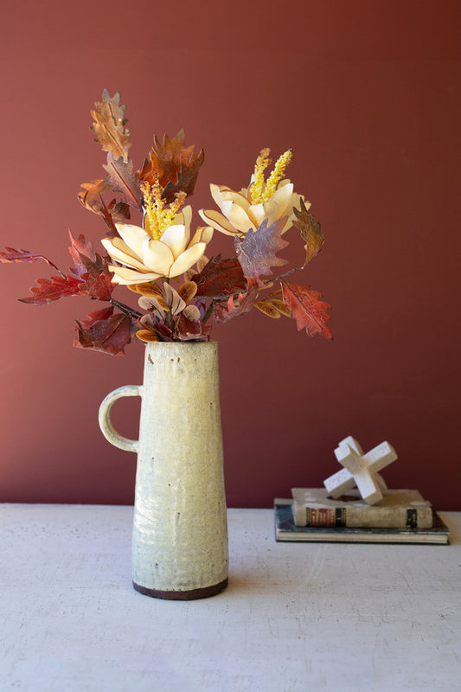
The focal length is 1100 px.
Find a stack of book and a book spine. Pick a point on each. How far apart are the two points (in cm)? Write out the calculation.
Stack of book: at (357, 517), depth ≈ 171.8 cm
Book spine: at (364, 517), depth ≈ 171.8 cm
Difference in the image plane ≈ 1.1 cm
Depth difference = 171.8 - 171.8 = 0.0 cm
Total distance = √(difference in the image plane² + depth difference²) = √(1.1² + 0.0²) = 1.1 cm
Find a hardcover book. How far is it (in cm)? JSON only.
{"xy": [348, 533], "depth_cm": 169.2}
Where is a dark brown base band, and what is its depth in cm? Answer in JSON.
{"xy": [182, 593], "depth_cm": 144.3}
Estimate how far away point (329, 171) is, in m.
1.905
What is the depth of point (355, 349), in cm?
192.1
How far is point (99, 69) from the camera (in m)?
1.919
